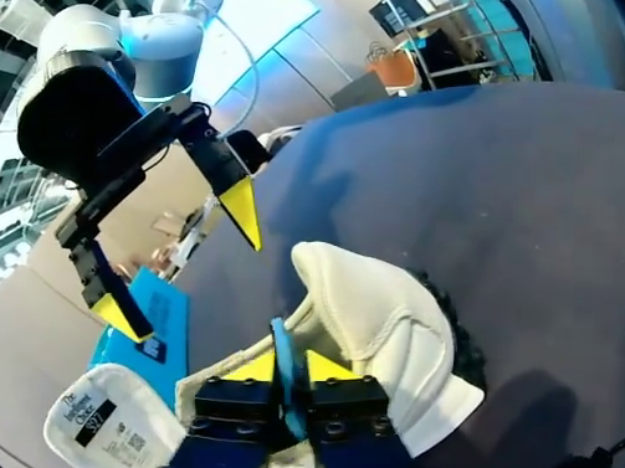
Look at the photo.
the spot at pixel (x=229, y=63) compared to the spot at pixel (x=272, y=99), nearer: The spot at pixel (x=229, y=63).
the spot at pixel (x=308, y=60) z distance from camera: 1.69 m.
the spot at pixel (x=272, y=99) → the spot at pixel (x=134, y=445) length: 2.12 m.
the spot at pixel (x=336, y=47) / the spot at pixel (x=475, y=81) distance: 1.20 m.
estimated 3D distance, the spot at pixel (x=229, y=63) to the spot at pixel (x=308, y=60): 0.60 m.
